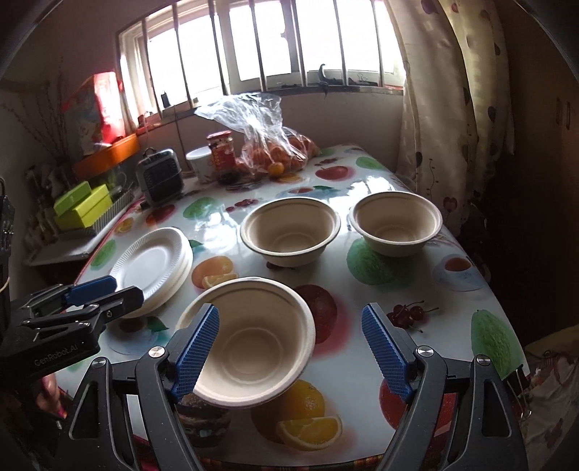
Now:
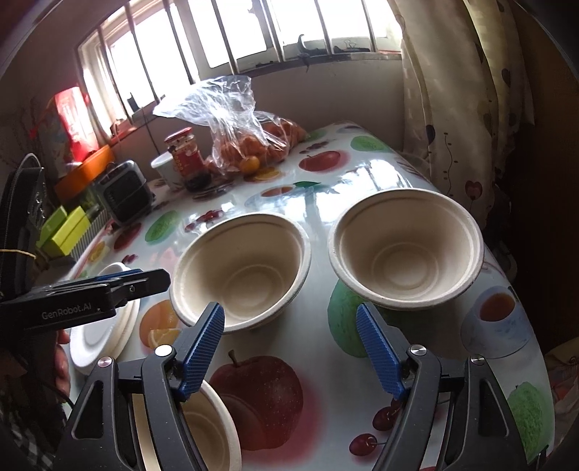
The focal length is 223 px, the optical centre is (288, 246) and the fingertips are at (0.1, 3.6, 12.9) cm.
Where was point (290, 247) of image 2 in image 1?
[323, 221]
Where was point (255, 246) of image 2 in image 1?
[295, 219]
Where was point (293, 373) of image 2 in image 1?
[328, 293]
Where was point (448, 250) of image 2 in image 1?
[422, 228]
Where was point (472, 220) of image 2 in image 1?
[436, 209]
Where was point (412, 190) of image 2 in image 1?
[400, 192]
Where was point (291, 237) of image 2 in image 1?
[325, 214]
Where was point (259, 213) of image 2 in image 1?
[300, 197]
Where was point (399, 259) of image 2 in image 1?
[390, 234]
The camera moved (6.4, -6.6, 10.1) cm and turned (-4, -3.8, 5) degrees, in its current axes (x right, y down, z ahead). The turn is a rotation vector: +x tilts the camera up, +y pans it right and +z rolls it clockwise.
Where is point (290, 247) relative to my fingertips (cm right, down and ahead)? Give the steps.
Same point in image 1: (323, 221)
Lens distortion: small
Corrected for the turn = (323, 221) rotated by (4, 3.8, -5) degrees = (336, 201)
Shift in x = 336 - 290 = 46 px
Pixels from centre = 336 - 288 = 48 px
Depth = (focal length · move right - pixels from centre · move ahead) / shift = (223 · 6.4 - 48 · 10.1) / 46 = (1427.2 - 484.8) / 46 = 942.4 / 46 = 20.5 cm
Right of the camera = (x - centre x) · depth / focal length = (290 - 288) · 20.5 / 223 = 0.2 cm
Down from the camera = (y - centre y) · depth / focal length = (247 - 246) · 20.5 / 223 = 0.1 cm
Offset = (right, down, depth) - fingertips = (0.2, 0.1, 20.5) - (0.1, 3.6, 12.9) = (0.1, -3.5, 7.6) cm
Between the fingers? no
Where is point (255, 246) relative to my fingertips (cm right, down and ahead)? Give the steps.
Same point in image 1: (295, 219)
Lens distortion: small
Corrected for the turn = (295, 219) rotated by (4, 3.8, -5) degrees = (307, 202)
Shift in x = 307 - 255 = 52 px
Pixels from centre = 307 - 288 = 19 px
Depth = (focal length · move right - pixels from centre · move ahead) / shift = (223 · 6.4 - 19 · 10.1) / 52 = (1427.2 - 191.9) / 52 = 1235.3 / 52 = 23.8 cm
Right of the camera = (x - centre x) · depth / focal length = (255 - 288) · 23.8 / 223 = -3.5 cm
Down from the camera = (y - centre y) · depth / focal length = (246 - 246) · 23.8 / 223 = 0.0 cm
Offset = (right, down, depth) - fingertips = (-3.5, 0.0, 23.8) - (0.1, 3.6, 12.9) = (-3.6, -3.6, 10.9) cm
Between the fingers? no
